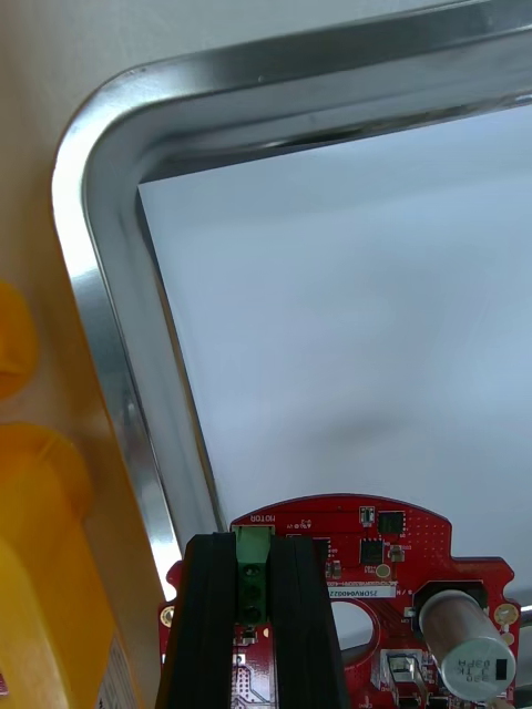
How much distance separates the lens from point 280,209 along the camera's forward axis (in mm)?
157

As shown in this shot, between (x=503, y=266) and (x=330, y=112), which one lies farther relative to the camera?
(x=503, y=266)

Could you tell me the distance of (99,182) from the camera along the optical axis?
0.431 feet

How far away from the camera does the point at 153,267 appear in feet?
0.514

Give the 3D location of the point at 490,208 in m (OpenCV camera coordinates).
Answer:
(0.088, -0.050, 0.161)

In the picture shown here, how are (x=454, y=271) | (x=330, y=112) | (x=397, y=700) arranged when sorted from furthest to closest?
(x=454, y=271)
(x=330, y=112)
(x=397, y=700)

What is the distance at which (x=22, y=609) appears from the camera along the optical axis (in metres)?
0.114

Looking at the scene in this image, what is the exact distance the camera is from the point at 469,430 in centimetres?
18.0

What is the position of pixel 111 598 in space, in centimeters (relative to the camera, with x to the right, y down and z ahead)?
(-6.4, 11.2, 19.0)

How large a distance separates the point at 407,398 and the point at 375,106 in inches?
4.27

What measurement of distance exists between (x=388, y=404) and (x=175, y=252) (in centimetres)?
10.3

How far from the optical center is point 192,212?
155mm

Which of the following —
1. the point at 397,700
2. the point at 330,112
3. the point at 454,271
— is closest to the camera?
the point at 397,700

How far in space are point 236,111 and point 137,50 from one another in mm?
47

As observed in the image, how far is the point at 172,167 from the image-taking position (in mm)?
150

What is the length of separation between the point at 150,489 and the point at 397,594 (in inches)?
3.29

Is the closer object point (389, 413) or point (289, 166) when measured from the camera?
point (289, 166)

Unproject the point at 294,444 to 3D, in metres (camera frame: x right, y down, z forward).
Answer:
(0.016, 0.041, 0.177)

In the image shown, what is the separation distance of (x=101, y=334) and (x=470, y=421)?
5.83 inches

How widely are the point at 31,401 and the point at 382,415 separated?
140mm

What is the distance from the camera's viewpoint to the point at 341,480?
18.1cm

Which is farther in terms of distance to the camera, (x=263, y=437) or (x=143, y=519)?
(x=263, y=437)

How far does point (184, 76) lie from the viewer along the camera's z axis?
12.1cm
